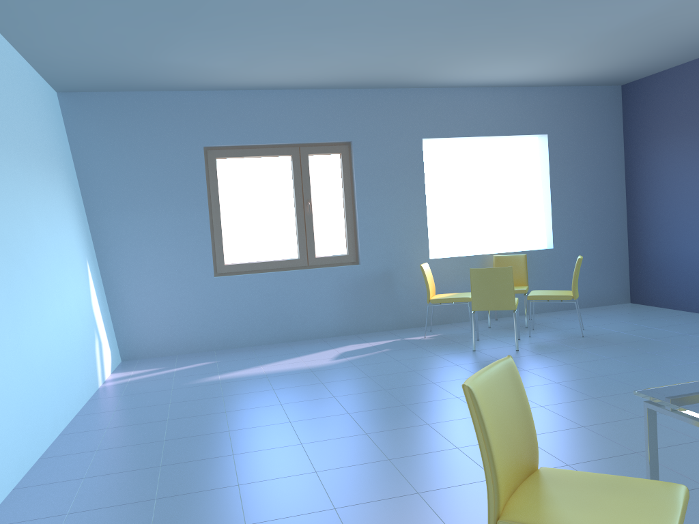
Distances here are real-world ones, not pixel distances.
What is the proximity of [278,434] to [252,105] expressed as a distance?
3.60m

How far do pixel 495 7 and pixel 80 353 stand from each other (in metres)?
3.69

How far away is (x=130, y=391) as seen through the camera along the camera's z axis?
14.8 feet

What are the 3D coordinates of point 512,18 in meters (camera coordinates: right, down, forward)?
(1.15, -1.72, 4.28)

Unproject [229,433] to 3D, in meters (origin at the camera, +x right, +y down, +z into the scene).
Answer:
(-0.68, 0.97, 3.41)

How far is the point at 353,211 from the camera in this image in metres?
6.25

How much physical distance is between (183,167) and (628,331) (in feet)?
14.3

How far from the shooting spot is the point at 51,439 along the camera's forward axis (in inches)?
136

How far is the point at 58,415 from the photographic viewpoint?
361cm

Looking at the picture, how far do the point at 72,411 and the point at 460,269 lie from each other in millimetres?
4048

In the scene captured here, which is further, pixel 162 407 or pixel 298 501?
pixel 162 407

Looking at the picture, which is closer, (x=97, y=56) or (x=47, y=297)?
(x=47, y=297)

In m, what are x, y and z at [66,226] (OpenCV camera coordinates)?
(-2.14, -0.27, 4.57)

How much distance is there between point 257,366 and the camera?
16.7 feet

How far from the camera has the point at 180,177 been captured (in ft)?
18.9

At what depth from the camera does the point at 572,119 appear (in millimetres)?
6758

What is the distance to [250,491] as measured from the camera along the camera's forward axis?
2.62m

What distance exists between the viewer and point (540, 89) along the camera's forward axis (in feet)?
21.8

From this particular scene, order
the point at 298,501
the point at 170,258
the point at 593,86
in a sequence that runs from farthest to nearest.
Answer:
the point at 593,86 → the point at 170,258 → the point at 298,501

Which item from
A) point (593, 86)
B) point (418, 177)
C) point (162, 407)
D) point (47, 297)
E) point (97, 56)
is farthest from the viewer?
point (593, 86)

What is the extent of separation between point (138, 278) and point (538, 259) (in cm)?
421

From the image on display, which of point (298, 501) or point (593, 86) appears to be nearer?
point (298, 501)

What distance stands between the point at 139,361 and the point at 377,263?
2.50 metres
